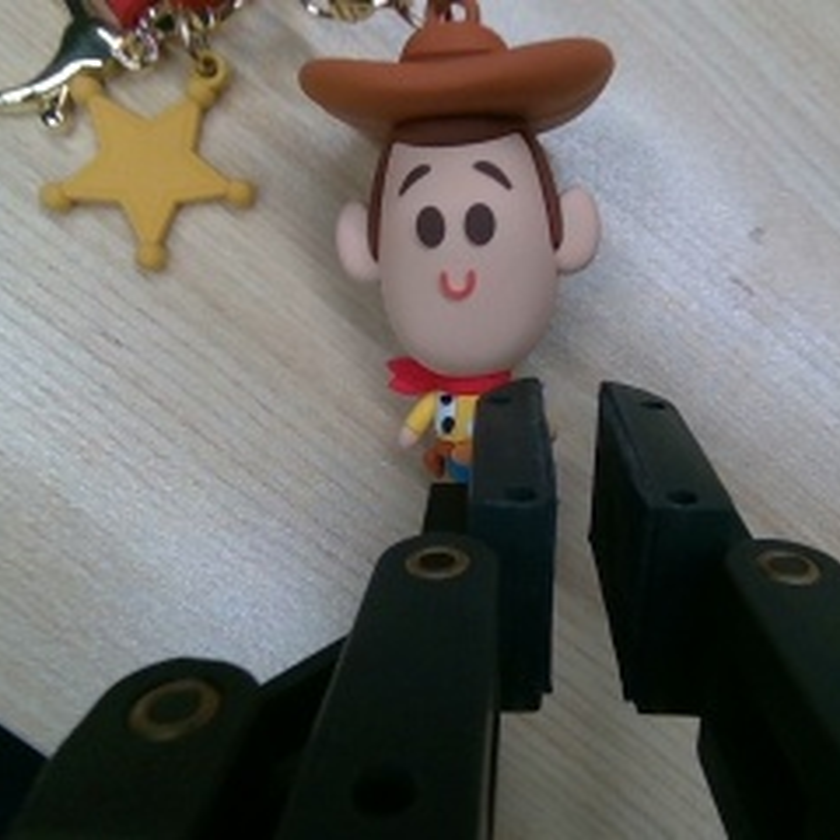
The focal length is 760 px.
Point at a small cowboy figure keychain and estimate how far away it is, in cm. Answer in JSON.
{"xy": [467, 236], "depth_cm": 8.3}
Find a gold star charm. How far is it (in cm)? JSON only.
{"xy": [148, 173], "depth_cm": 11.2}
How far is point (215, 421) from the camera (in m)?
0.12
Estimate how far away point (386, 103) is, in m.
0.08
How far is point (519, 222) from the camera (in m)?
0.09
